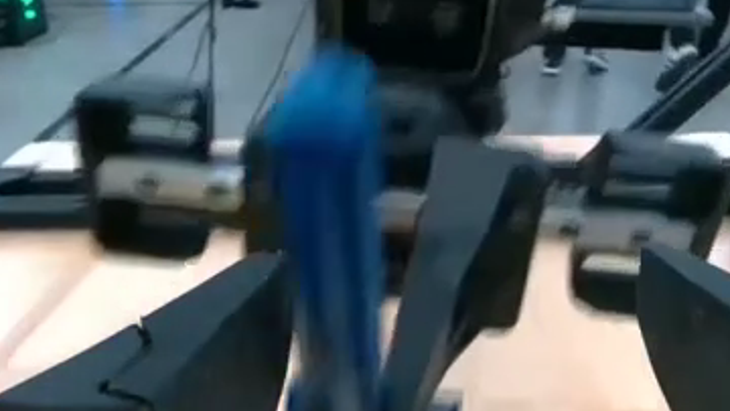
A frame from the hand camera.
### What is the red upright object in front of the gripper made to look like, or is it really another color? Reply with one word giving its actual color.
Blue

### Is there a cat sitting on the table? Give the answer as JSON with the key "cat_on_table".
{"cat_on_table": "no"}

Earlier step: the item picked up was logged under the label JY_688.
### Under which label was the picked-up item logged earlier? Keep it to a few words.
Label JY_688

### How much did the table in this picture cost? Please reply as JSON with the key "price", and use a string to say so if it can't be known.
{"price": "can't tell from the photo"}

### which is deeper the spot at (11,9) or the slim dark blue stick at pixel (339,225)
spot at (11,9)

